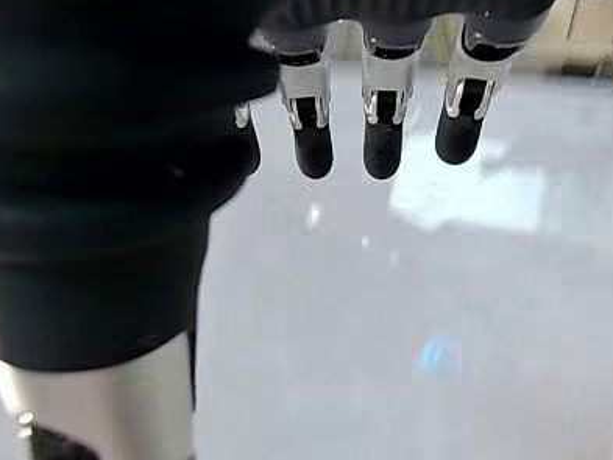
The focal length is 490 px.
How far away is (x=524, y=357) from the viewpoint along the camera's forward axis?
1.794ft

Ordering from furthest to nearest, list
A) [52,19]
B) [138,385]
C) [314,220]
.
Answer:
[314,220] → [138,385] → [52,19]

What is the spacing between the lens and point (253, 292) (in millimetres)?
675

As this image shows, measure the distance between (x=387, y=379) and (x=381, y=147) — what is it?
0.440 metres

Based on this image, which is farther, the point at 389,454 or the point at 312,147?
the point at 389,454

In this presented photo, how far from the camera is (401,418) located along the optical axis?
1.850 feet

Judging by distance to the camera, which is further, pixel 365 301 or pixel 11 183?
pixel 365 301

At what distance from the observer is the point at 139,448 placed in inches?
3.00

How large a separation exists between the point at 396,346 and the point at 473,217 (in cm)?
19.5

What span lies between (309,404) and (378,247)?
223 mm

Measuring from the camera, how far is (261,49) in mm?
67

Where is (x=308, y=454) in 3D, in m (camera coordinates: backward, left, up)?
(-0.581, -0.001, -0.277)

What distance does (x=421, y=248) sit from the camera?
631 millimetres

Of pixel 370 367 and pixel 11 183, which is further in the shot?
pixel 370 367

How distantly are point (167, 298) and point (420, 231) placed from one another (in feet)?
1.950

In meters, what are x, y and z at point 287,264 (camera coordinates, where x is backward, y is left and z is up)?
(-0.676, 0.026, -0.048)

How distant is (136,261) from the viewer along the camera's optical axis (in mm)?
65

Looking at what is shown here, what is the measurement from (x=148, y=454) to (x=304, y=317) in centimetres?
57.2

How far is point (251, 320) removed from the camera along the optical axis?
0.662 m

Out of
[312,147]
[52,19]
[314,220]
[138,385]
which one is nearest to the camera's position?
[52,19]

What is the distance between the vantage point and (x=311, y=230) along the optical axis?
0.684m

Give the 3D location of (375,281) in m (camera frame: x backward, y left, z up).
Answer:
(-0.634, -0.090, -0.068)

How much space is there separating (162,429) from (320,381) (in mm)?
555
